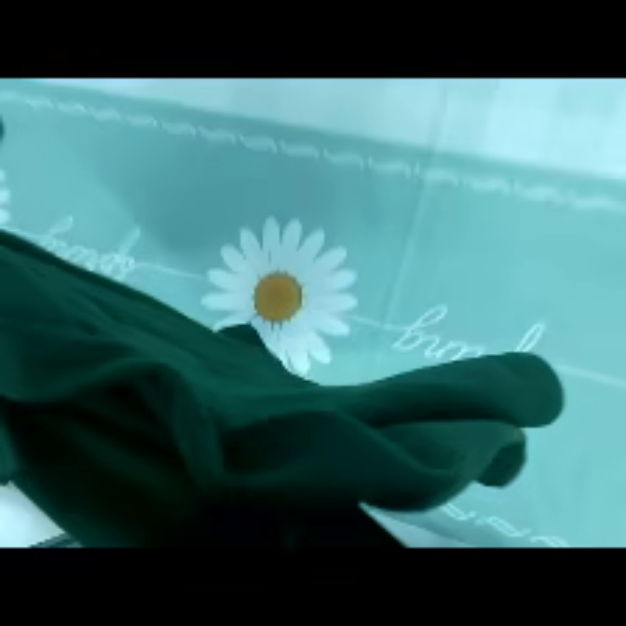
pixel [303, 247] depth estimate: 480 millimetres.
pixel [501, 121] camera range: 446 millimetres.
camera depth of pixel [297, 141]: 485 millimetres.
